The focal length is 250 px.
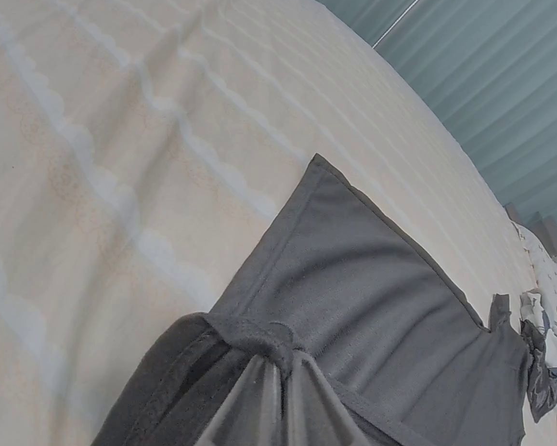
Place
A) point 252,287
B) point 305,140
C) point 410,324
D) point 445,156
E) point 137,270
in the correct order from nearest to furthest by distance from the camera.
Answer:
1. point 137,270
2. point 252,287
3. point 410,324
4. point 305,140
5. point 445,156

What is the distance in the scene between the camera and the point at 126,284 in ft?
0.354

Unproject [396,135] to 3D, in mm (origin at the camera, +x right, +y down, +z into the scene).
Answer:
(224, -167, 435)

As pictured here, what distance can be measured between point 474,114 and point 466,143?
0.181 m

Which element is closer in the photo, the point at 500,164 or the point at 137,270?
the point at 137,270

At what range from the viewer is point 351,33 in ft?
2.828

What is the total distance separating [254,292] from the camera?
141mm

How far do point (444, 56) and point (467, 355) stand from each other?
4.944 ft

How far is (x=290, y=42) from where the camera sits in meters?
0.383

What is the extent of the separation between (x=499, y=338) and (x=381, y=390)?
1.086 feet

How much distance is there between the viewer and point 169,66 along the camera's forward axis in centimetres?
19.0

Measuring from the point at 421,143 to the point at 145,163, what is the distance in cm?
59.2

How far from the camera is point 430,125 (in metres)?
0.750

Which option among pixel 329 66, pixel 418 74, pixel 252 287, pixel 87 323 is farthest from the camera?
pixel 418 74

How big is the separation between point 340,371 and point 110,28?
0.340 meters

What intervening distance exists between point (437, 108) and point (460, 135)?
8.56 inches

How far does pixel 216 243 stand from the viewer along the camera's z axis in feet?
0.475

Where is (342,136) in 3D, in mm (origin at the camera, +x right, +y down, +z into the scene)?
(80, -108, 298)

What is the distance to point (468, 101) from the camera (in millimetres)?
1115

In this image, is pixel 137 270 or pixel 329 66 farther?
pixel 329 66

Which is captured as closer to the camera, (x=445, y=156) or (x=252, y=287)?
(x=252, y=287)

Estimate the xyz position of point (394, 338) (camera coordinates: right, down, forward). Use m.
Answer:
(0.091, 0.091, 0.175)

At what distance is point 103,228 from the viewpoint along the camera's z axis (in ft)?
0.366
